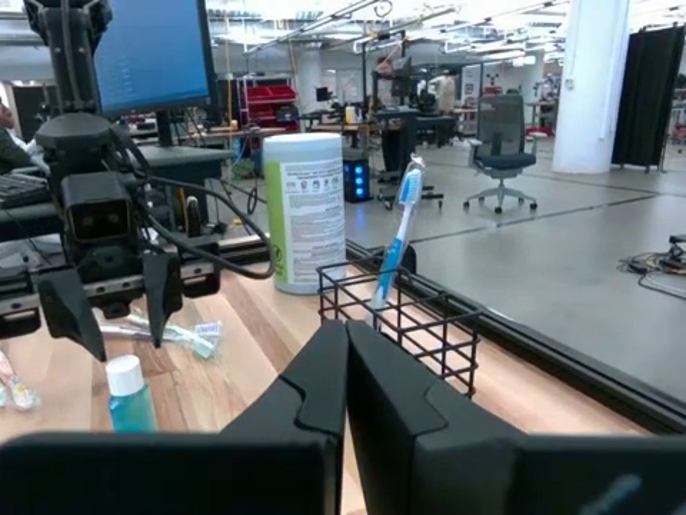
If someone accidentally deleted half the image and the white cap at 123,366 survived, which half went, right or left?
right

In a horizontally flipped print of this photo, which half, right or left, should you tell a friend to check for the bottle at 130,394?
right

